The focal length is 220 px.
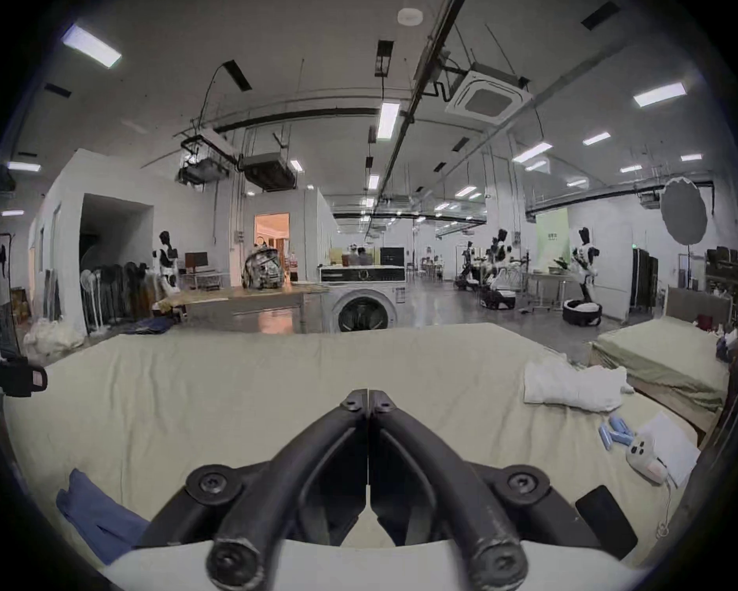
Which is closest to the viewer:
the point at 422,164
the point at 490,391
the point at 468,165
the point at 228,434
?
the point at 228,434

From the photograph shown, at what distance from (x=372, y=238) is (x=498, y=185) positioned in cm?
466.9

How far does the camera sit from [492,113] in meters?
2.363

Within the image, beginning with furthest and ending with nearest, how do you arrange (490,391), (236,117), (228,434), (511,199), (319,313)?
1. (511,199)
2. (236,117)
3. (319,313)
4. (490,391)
5. (228,434)

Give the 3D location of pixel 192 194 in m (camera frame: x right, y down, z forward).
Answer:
(-4.702, -2.687, 4.319)

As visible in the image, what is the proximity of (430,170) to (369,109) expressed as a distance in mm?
5176

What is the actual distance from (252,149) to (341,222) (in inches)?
159.64

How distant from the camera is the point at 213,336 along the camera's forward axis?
0.861 m

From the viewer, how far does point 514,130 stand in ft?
15.299

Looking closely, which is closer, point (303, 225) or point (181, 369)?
point (181, 369)

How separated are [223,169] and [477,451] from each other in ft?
23.103

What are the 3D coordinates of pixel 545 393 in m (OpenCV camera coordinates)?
(0.415, 0.231, 0.386)

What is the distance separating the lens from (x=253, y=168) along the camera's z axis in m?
4.468

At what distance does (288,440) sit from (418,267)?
7.903 metres

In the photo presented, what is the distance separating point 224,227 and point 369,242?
4.907m

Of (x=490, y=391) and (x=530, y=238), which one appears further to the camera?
(x=530, y=238)

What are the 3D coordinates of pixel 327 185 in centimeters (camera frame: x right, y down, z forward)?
(-156.5, -411.5, 764.3)

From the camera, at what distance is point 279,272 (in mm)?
1323

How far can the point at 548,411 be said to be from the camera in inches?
13.90

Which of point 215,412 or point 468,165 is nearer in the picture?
point 215,412

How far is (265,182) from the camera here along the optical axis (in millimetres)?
5245

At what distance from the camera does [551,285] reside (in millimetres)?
4243

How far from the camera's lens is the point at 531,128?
13.466 ft
